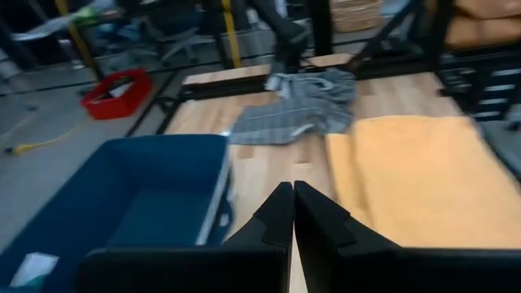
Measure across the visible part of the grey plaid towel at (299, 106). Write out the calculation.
Actual size ≈ 26.1 cm
Endpoints: (242, 113), (349, 101)
Size in the image = sqrt((349 - 242)^2 + (113 - 101)^2) = 108 px
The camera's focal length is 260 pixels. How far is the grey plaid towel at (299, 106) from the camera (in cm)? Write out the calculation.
Distance = focal length * actual size / size in the image = 260 * 26.1 / 108 = 62.8 cm
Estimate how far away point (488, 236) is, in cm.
37.8
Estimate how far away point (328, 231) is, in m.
0.065
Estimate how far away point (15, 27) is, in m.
3.405
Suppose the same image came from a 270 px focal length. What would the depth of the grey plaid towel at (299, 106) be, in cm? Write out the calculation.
Distance = focal length * actual size / size in the image = 270 * 26.1 / 108 = 65.2 cm
